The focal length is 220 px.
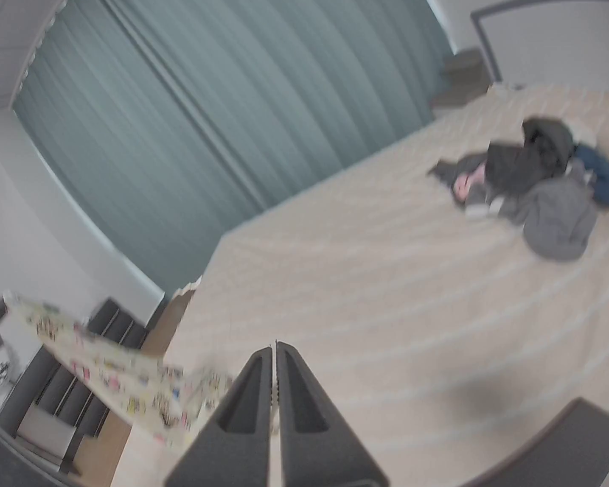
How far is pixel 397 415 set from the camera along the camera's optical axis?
0.28 metres

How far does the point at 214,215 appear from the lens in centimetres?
160.2

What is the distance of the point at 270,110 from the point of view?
1194 millimetres

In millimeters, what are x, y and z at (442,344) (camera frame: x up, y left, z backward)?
(-170, -239, -331)

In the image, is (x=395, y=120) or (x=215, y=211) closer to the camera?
(x=395, y=120)

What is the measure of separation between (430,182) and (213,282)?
0.97 meters

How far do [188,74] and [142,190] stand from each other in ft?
3.26

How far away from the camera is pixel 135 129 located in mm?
1175

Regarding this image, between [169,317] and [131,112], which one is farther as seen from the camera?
[169,317]

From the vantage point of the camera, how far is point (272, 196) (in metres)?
1.52

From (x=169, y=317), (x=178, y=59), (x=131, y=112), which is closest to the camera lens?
(x=178, y=59)

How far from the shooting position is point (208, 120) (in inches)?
47.30

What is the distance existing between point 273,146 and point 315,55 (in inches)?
24.35

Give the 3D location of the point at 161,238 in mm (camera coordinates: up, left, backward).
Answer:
(39, 1306, -1741)

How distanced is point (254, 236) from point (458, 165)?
3.004ft

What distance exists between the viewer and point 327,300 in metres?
0.55

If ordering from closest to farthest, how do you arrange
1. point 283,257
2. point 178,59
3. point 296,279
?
point 296,279
point 283,257
point 178,59

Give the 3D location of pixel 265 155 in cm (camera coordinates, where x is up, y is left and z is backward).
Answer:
(57.8, 24.7, -135.0)

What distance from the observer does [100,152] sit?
122.8 cm

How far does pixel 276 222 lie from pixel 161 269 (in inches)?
63.70

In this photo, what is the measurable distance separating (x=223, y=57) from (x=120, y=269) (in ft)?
7.02

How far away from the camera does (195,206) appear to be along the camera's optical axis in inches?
61.38

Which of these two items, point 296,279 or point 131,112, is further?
point 131,112
